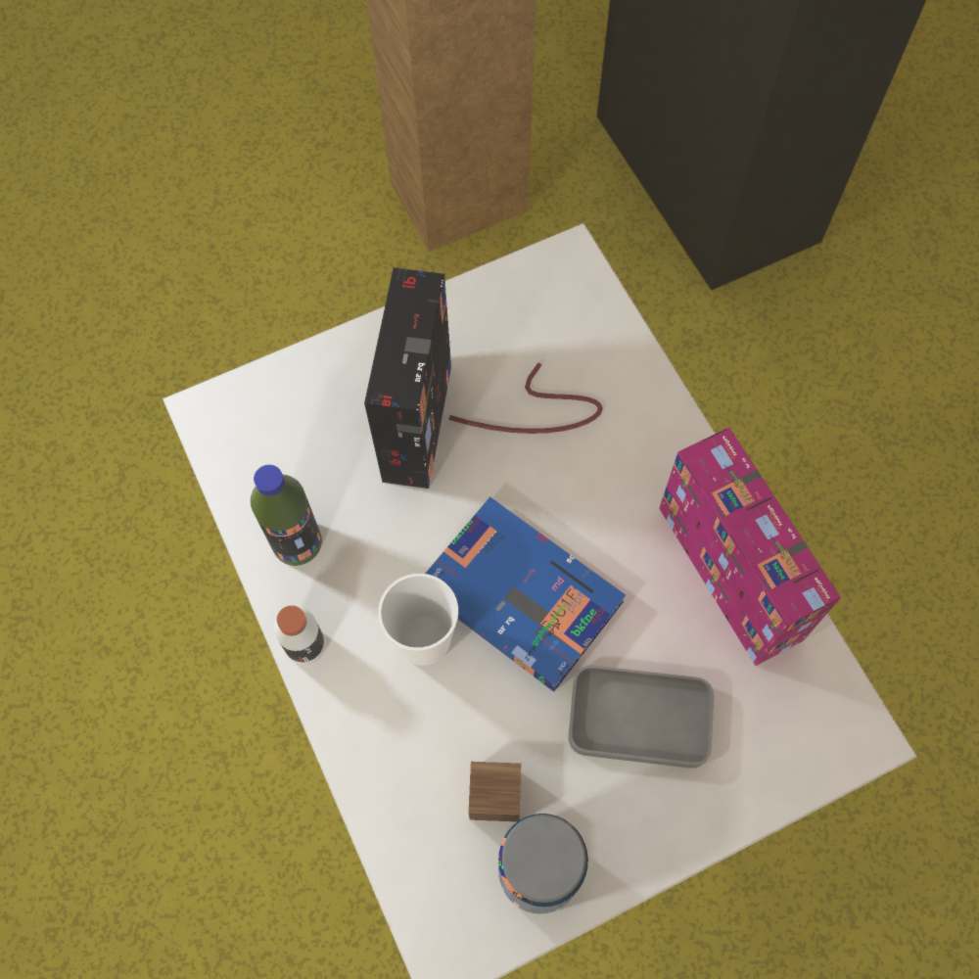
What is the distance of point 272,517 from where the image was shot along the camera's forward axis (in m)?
1.258

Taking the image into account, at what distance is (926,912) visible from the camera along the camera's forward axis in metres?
2.102

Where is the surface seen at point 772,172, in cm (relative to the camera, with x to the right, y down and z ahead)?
(54.1, -60.5, 227.0)

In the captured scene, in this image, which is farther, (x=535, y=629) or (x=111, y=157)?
(x=111, y=157)

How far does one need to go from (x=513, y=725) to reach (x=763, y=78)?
1280 millimetres

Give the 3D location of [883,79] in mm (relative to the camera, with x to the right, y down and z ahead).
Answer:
(716, -744, 2160)

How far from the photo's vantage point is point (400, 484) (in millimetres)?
1423

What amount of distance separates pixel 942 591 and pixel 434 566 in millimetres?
1364

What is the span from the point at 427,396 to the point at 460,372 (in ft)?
0.665

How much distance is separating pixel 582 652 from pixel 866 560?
1204mm

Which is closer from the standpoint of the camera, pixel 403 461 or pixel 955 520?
pixel 403 461

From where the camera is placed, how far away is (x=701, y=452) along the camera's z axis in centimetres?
126.2

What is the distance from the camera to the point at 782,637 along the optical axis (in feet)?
4.089

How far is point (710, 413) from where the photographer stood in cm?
248.7

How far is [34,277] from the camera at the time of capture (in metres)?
2.627

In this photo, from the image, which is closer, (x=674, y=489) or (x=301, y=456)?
(x=674, y=489)

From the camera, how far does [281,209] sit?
2.694 meters
